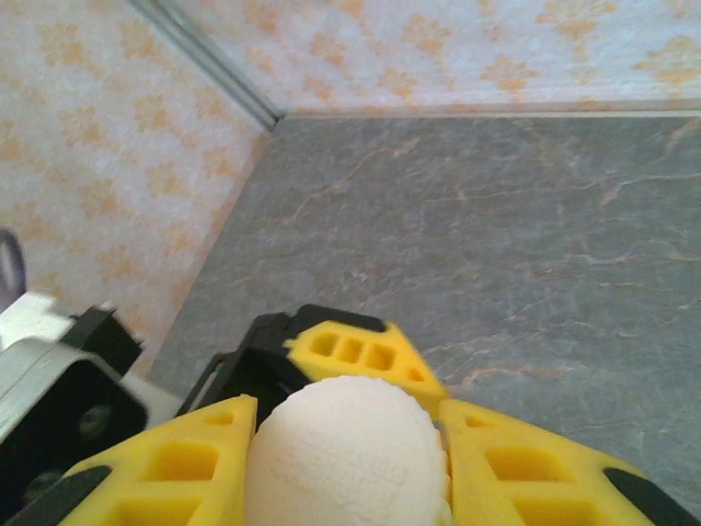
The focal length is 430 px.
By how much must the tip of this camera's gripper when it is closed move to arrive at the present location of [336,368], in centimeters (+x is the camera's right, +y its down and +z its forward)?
(-0.7, 0.2, 5.3)

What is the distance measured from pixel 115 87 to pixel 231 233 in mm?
248

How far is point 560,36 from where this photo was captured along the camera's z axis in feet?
1.228

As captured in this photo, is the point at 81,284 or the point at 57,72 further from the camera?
the point at 81,284

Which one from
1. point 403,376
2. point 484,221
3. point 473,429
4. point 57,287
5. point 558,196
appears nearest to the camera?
point 473,429

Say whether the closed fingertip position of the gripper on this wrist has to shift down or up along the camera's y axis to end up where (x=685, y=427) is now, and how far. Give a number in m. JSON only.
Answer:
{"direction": "down", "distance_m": 0.078}

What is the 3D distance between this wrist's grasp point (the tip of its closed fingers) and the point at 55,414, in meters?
0.077

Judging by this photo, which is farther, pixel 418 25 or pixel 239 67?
pixel 239 67

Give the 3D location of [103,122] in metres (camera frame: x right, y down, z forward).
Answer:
(-0.336, -0.183, 0.567)

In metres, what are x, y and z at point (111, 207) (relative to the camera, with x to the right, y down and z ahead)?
(-0.341, -0.072, 0.596)

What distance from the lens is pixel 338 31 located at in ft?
1.610

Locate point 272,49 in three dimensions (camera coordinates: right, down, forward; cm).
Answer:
(-11.3, -28.7, 58.3)

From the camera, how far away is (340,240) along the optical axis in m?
0.523

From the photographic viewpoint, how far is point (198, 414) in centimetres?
8.0

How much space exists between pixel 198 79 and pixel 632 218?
60.7 centimetres

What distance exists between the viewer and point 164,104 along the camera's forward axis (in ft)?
2.039

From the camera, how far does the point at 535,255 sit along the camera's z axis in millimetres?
386

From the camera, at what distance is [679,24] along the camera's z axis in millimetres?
323

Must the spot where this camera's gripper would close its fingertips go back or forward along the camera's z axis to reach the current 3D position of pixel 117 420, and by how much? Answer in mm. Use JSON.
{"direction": "forward", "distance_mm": 30}

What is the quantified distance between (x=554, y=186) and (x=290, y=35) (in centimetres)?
36.8

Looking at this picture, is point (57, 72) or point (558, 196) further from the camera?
point (57, 72)

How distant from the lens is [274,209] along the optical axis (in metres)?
0.617

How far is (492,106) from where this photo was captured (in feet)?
1.584

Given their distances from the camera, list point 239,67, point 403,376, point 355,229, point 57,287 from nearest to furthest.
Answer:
1. point 403,376
2. point 355,229
3. point 57,287
4. point 239,67

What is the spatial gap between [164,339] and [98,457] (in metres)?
0.633

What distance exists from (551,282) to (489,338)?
7.2 centimetres

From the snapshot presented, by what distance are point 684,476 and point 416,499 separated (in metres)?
0.303
